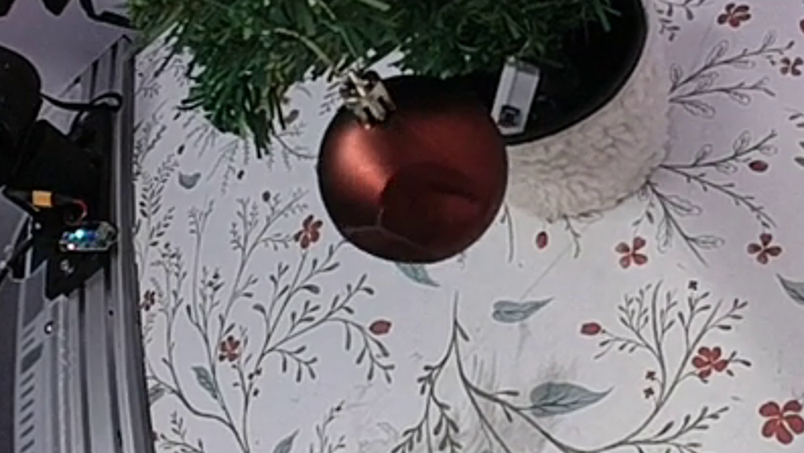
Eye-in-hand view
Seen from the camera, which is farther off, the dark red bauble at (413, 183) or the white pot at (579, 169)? The white pot.
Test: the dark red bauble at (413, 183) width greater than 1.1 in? Yes.
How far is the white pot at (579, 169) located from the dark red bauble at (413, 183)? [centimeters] Roughly 11.4 cm.
